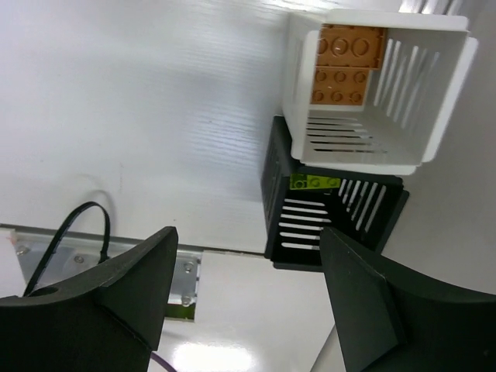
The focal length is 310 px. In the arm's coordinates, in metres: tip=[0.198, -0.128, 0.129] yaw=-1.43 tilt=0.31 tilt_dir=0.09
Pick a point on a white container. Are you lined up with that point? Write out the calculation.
White container: at (380, 147)
Where the gripper would land: (246, 127)
Gap right in the image ≈ 0.092 m
Gap up in the image ≈ 0.013 m, ignoring height (the point only appears below the landing spot because of the viewpoint)
Image right, in the arm's axes = (cos(yaw), sin(yaw)) = (cos(-1.43), sin(-1.43)) = (0.140, -0.990)
Image up, in the arm's axes = (-sin(yaw), cos(yaw)) = (0.990, 0.140)
Move = gap right × image right + gap up × image up = 0.092 × (0.140, -0.990) + 0.013 × (0.990, 0.140) = (0.026, -0.089) m
New position = tip + move = (0.198, -0.128) + (0.026, -0.089) = (0.224, -0.217) m
Distance to move = √(0.026² + (-0.089)²) = 0.093 m
Lined up (within 0.02 m)? 0.093 ≥ 0.02, so no
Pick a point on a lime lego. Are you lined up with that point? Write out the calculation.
Lime lego: at (314, 182)
Where the gripper would land: (246, 127)
Gap right in the image ≈ 0.063 m
Gap up in the image ≈ -0.045 m
Image right, in the arm's axes = (cos(yaw), sin(yaw)) = (cos(-1.43), sin(-1.43)) = (0.140, -0.990)
Image up, in the arm's axes = (-sin(yaw), cos(yaw)) = (0.990, 0.140)
Move = gap right × image right + gap up × image up = 0.063 × (0.140, -0.990) + (-0.045) × (0.990, 0.140) = (-0.036, -0.069) m
New position = tip + move = (0.198, -0.128) + (-0.036, -0.069) = (0.162, -0.197) m
Distance to move = √((-0.036)² + (-0.069)²) = 0.078 m
Lined up (within 0.02 m)? 0.078 ≥ 0.02, so no
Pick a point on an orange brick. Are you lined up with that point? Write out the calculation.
Orange brick: at (345, 66)
Where the gripper would land: (246, 127)
Gap right in the image ≈ 0.080 m
Gap up in the image ≈ 0.055 m
Image right, in the arm's axes = (cos(yaw), sin(yaw)) = (cos(-1.43), sin(-1.43)) = (0.140, -0.990)
Image up, in the arm's axes = (-sin(yaw), cos(yaw)) = (0.990, 0.140)
Move = gap right × image right + gap up × image up = 0.080 × (0.140, -0.990) + 0.055 × (0.990, 0.140) = (0.066, -0.072) m
New position = tip + move = (0.198, -0.128) + (0.066, -0.072) = (0.264, -0.200) m
Distance to move = √(0.066² + (-0.072)²) = 0.098 m
Lined up (within 0.02 m)? 0.098 ≥ 0.02, so no
